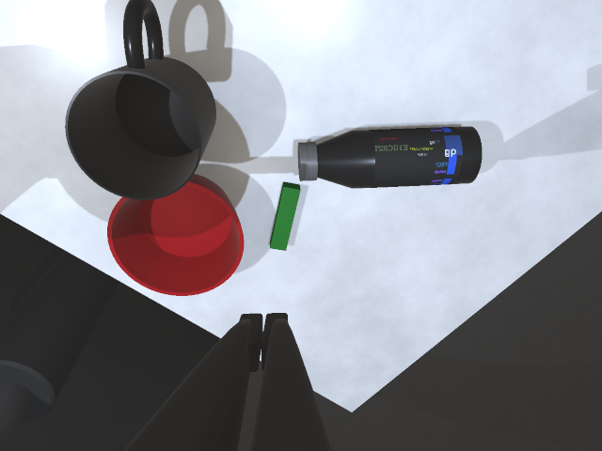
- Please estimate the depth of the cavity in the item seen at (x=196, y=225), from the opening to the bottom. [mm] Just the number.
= 41
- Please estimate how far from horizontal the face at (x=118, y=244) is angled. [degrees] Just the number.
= 78
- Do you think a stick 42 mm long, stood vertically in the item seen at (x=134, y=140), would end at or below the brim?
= yes
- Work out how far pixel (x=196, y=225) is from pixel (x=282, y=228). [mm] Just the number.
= 76
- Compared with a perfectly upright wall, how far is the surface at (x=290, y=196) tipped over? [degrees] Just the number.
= 90
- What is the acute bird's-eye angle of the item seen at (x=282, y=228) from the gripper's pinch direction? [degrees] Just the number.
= 77
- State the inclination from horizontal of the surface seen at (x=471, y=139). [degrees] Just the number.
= 50
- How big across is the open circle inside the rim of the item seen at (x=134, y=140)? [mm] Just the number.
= 74
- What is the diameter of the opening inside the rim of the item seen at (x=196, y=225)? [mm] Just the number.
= 98
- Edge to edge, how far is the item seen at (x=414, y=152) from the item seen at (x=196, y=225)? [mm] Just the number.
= 56
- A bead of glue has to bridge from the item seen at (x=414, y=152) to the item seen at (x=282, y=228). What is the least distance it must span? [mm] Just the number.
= 14
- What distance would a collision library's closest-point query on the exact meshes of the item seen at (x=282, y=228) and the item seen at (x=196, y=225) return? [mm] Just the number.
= 30
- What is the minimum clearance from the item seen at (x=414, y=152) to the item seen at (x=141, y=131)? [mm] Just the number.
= 65
